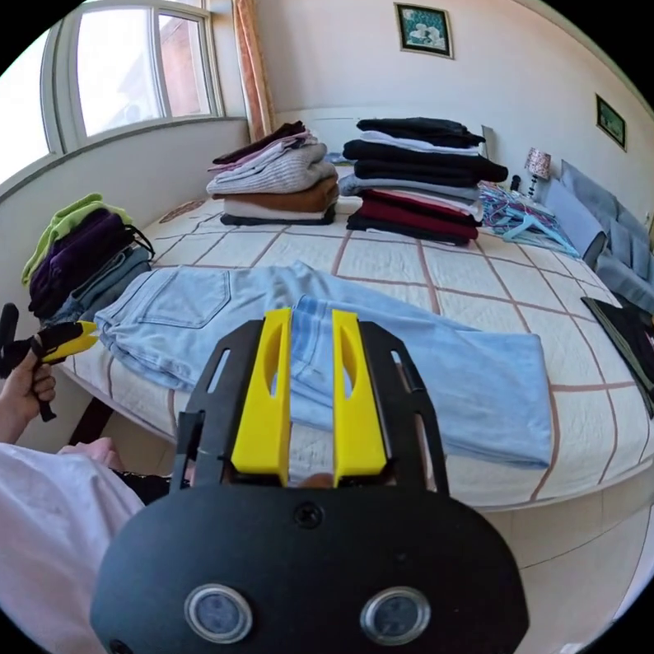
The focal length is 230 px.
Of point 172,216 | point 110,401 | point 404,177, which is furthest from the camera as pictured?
point 172,216

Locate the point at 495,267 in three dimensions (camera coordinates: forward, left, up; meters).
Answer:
(0.513, -0.447, 0.165)

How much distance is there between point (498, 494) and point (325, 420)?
27.8cm

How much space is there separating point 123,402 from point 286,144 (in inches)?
30.21

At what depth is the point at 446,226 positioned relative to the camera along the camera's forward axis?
54.9 cm

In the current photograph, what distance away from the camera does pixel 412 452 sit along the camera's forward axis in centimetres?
6.1

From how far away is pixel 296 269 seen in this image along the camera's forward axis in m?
0.424

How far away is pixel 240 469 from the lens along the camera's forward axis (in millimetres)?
56

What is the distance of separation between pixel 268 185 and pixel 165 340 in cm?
52.3

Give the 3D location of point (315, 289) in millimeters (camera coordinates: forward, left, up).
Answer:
(395, 19, 65)

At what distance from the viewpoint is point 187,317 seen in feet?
1.190

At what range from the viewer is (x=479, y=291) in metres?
0.434

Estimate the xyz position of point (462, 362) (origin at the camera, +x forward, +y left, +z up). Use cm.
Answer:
(28.9, -19.0, -4.6)

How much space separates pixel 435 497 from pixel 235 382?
7.4 centimetres

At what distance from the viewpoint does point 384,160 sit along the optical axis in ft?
1.589

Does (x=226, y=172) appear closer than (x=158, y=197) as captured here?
Yes

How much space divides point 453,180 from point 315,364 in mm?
529

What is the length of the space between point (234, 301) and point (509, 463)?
49.3 centimetres

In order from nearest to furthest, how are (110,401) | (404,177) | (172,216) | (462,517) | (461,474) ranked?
(462,517)
(461,474)
(110,401)
(404,177)
(172,216)

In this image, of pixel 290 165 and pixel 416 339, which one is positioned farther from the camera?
pixel 290 165

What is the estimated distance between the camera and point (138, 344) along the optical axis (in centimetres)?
31.7

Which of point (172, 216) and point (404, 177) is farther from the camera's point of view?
point (172, 216)

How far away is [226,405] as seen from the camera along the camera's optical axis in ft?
0.233
